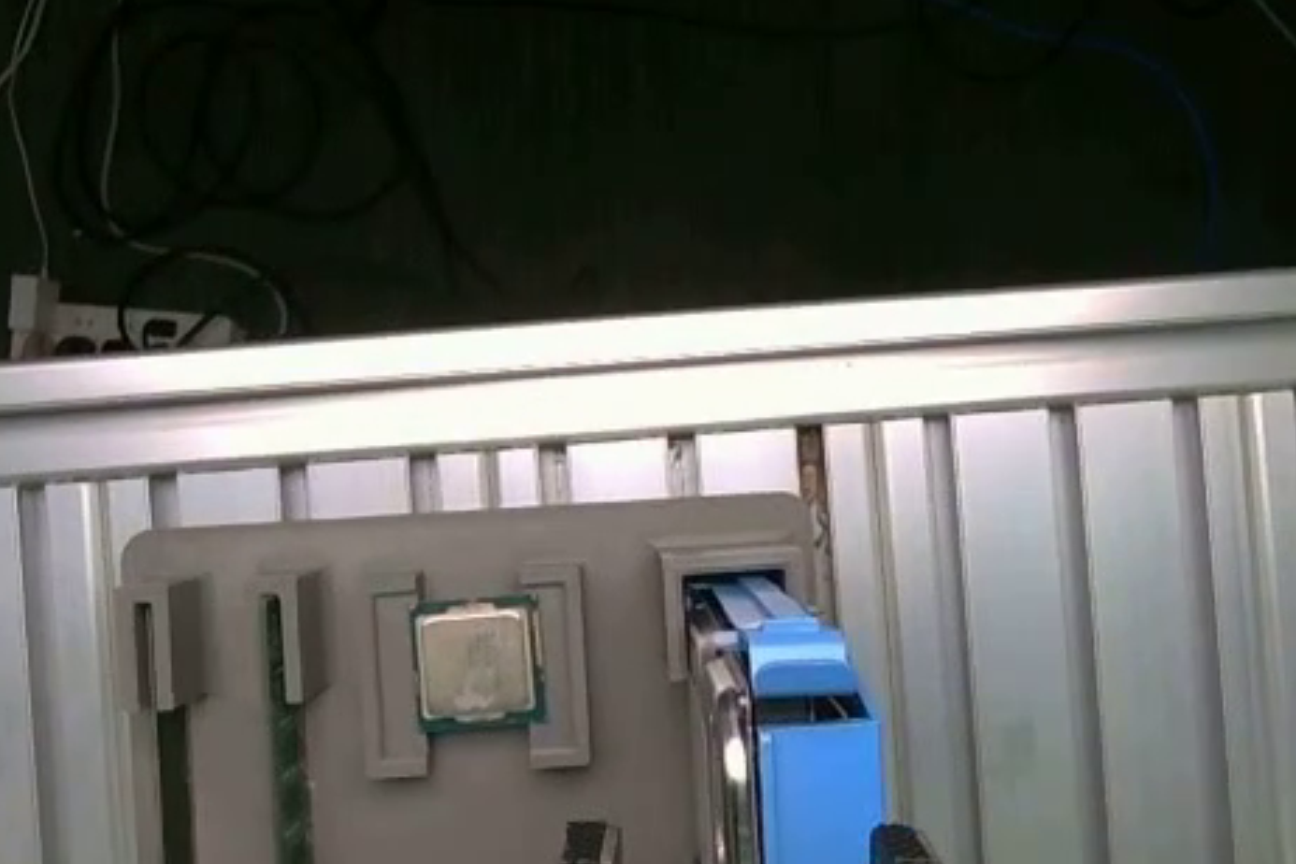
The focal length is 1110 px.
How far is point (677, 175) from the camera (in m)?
1.18
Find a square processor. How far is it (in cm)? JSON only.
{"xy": [475, 666], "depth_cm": 32.0}
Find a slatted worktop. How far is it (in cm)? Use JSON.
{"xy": [1185, 677], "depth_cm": 34.7}
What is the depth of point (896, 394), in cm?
34.7
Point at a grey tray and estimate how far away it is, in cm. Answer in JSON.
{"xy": [624, 551], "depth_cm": 33.5}
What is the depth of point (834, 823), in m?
0.18
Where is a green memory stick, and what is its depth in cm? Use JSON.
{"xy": [293, 792], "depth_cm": 31.4}
